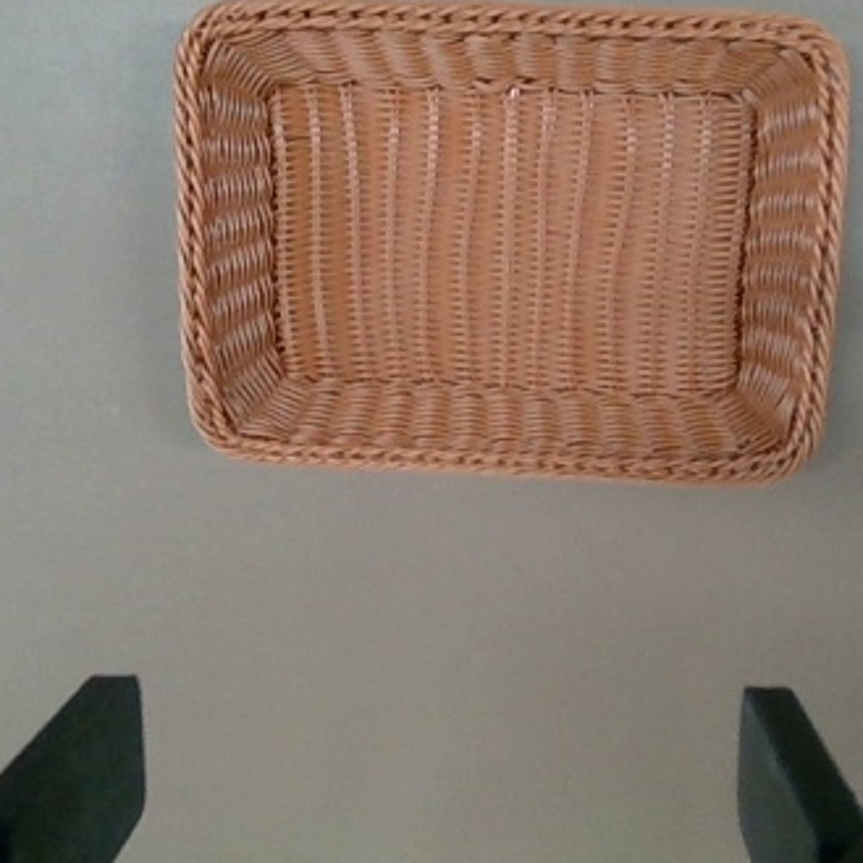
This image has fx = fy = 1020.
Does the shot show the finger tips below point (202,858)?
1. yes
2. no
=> 2
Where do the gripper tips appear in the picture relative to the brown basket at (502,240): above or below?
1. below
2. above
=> 1
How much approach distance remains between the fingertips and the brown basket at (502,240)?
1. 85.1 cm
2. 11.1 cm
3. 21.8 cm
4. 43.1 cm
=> 4
